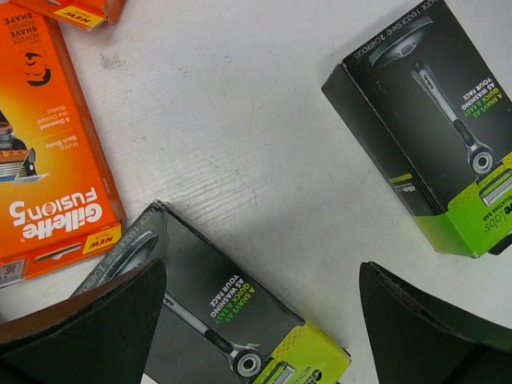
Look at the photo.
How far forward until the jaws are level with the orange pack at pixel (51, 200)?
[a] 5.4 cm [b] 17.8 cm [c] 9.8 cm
c
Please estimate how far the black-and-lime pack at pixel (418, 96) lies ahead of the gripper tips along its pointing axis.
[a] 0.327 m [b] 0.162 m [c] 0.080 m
b
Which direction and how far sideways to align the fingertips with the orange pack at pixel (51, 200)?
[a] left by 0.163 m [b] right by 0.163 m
a
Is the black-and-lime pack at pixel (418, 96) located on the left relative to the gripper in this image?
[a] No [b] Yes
a
